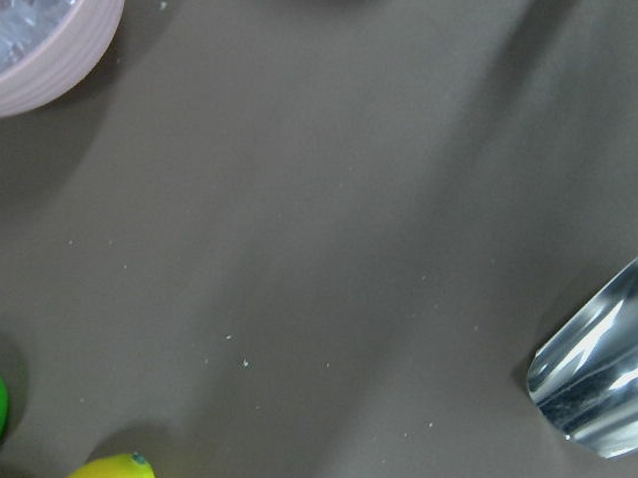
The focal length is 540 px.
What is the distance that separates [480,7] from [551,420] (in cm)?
26.2

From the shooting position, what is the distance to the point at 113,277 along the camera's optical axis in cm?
34.7

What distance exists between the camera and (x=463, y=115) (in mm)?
344

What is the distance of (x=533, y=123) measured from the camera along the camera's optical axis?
34.1 centimetres

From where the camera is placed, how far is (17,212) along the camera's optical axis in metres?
0.358

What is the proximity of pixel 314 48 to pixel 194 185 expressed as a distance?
0.121 metres

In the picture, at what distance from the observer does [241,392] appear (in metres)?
0.332

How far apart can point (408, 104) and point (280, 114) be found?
8.4cm

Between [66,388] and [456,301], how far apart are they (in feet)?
0.827

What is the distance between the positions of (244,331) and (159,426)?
0.079 m

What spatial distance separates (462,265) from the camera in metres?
0.333

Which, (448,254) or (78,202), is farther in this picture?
(78,202)

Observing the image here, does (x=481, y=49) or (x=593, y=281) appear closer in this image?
(x=593, y=281)

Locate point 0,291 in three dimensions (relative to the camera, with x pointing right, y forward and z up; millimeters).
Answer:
(-210, 351, -35)

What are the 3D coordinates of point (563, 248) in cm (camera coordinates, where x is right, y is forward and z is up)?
(14.9, 33.0, -0.6)

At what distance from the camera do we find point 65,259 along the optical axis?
351 mm

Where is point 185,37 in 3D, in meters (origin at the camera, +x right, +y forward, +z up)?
(-0.091, 0.365, 0.137)

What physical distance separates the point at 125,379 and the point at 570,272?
0.284m

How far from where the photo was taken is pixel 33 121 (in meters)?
0.365

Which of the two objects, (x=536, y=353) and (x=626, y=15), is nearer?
(x=536, y=353)

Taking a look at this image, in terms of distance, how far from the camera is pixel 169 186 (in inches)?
13.87
